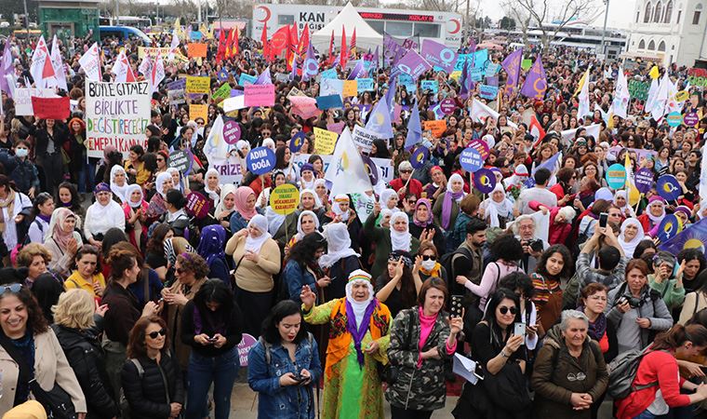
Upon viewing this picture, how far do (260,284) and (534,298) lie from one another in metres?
2.37

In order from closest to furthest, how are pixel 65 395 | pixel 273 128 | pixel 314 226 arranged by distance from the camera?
1. pixel 65 395
2. pixel 314 226
3. pixel 273 128

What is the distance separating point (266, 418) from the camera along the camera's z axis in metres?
4.42

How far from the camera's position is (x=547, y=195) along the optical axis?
784 cm

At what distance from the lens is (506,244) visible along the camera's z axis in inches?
214

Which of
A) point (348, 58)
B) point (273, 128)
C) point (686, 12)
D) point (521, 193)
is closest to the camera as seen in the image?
point (521, 193)

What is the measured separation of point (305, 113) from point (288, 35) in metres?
9.14

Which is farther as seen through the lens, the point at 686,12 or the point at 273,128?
the point at 686,12

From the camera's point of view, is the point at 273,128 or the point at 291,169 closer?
the point at 291,169

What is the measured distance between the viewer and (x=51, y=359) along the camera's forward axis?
13.0 ft

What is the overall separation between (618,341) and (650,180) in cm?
420

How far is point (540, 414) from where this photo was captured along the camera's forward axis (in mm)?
4613

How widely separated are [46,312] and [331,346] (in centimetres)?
206

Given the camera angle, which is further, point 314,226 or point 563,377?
point 314,226

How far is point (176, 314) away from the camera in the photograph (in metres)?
5.14

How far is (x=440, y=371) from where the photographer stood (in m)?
4.53

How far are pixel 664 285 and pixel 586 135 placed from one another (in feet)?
23.7

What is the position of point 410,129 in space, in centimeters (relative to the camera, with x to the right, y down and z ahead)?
(90, -125, 1062)

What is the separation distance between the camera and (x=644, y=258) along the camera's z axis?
20.1 ft

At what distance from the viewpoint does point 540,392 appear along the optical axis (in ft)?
14.8

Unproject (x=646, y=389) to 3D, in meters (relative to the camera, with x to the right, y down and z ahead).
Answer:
(2.02, 1.24, 4.66)

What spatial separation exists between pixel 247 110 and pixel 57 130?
14.5ft

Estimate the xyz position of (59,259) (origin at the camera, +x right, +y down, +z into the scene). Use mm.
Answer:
(-2632, 445, 6035)
